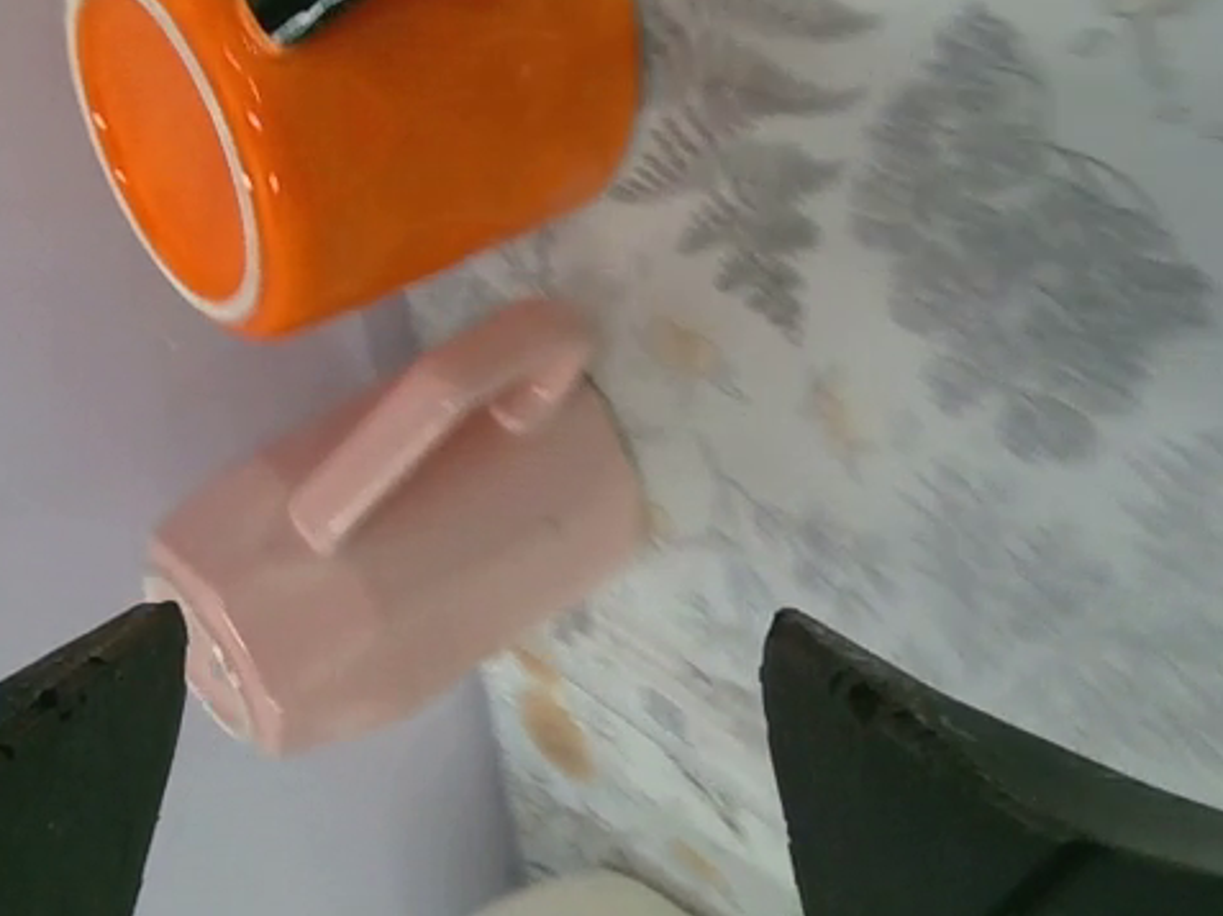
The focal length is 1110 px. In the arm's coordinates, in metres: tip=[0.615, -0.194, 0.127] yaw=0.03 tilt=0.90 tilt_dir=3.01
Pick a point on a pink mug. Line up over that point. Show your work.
Pink mug: pixel (429, 519)
Spot straight below the gripper: (936, 338)
Gap right in the image ≈ -0.074 m
Gap up in the image ≈ -0.066 m
Image right, in the arm's axes = (cos(yaw), sin(yaw)) = (cos(0.03), sin(0.03)) = (1.000, 0.030)
Image up, in the arm's axes = (-sin(yaw), cos(yaw)) = (-0.030, 1.000)
Move = gap right · image right + gap up · image up = -0.074 · (1.000, 0.030) + (-0.066) · (-0.030, 1.000) = (-0.072, -0.068) m
Target = tip + move = (0.615, -0.194) + (-0.072, -0.068) = (0.543, -0.262) m
Distance to move = √((-0.072)² + (-0.068)²) = 0.099 m
Lined up to begin with (within 0.02 m)? 0.099 ≥ 0.02, so no
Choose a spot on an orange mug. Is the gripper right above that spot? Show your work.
Orange mug: pixel (355, 19)
Spot straight below the gripper: (936, 338)
Gap right in the image ≈ -0.082 m
Gap up in the image ≈ 0.047 m
Image right, in the arm's axes = (cos(yaw), sin(yaw)) = (cos(0.03), sin(0.03)) = (1.000, 0.030)
Image up, in the arm's axes = (-sin(yaw), cos(yaw)) = (-0.030, 1.000)
Move = gap right · image right + gap up · image up = -0.082 · (1.000, 0.030) + 0.047 · (-0.030, 1.000) = (-0.083, 0.045) m
Target = tip + move = (0.615, -0.194) + (-0.083, 0.045) = (0.532, -0.149) m
Distance to move = √((-0.083)² + 0.045²) = 0.094 m
Lined up (within 0.02 m)? 0.094 ≥ 0.02, so no
